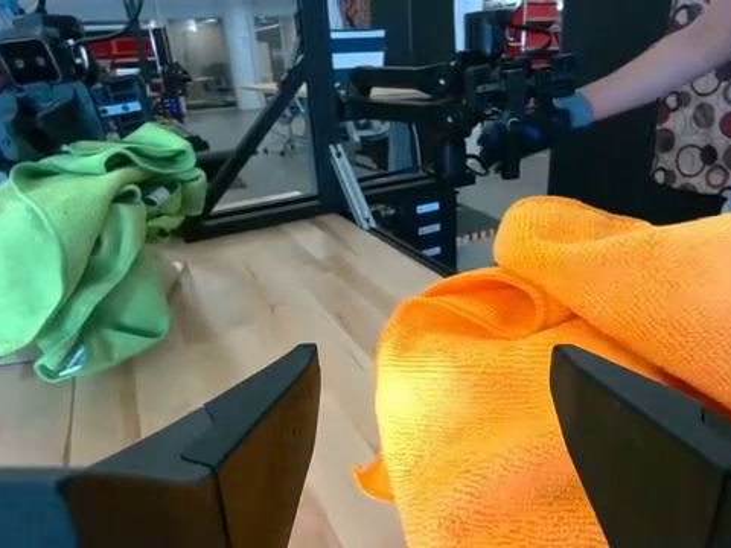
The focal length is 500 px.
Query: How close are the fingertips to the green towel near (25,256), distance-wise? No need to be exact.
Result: 38 centimetres
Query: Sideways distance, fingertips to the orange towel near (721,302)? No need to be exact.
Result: right: 9 centimetres
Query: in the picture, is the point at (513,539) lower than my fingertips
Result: yes
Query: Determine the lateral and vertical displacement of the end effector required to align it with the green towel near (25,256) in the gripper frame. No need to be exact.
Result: left: 28 centimetres / down: 5 centimetres
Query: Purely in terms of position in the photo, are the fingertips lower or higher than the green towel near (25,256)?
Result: lower
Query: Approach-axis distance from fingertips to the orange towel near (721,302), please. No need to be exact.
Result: 4 centimetres
